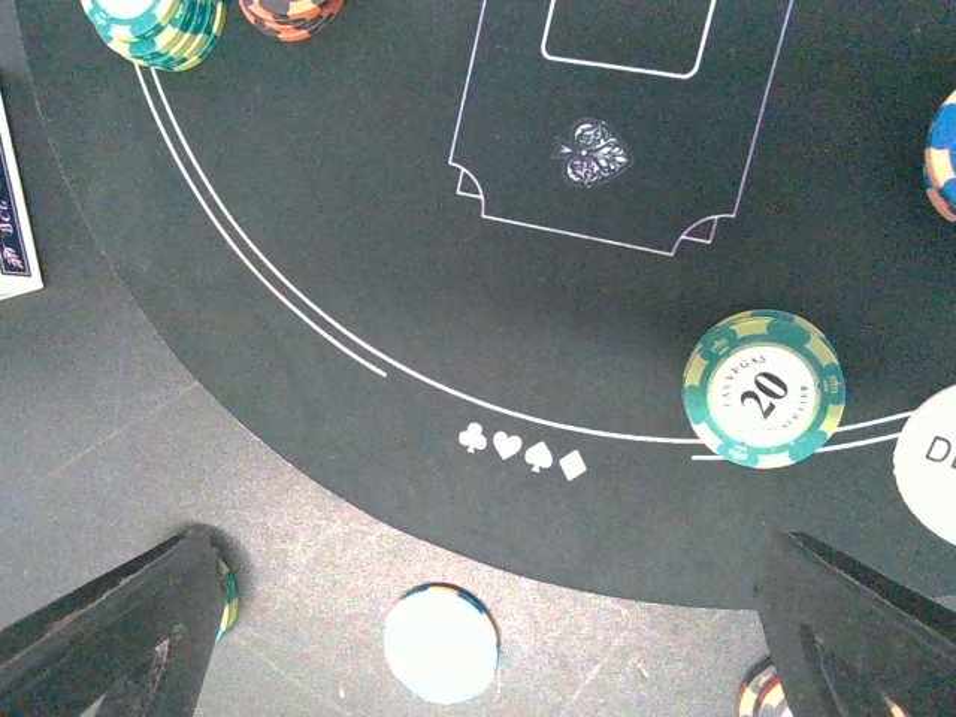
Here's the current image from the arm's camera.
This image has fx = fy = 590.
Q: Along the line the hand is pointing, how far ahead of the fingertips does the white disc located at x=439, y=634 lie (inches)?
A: The white disc located at x=439, y=634 is 2.5 inches ahead.
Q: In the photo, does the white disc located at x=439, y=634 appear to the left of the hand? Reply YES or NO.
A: YES
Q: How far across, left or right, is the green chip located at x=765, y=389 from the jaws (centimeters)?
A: Approximately 7.4 centimeters to the right.
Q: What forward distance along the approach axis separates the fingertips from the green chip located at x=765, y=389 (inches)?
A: 2.6 inches.
